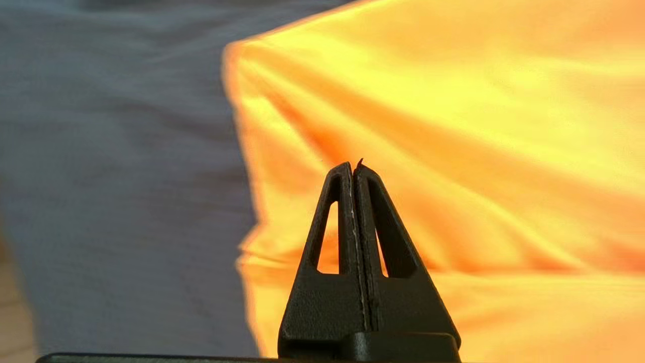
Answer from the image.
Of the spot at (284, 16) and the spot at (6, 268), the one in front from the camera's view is the spot at (284, 16).
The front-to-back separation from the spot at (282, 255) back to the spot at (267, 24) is 41 millimeters.
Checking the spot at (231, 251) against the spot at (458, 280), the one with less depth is the spot at (458, 280).
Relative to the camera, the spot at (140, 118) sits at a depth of 253 millimeters.
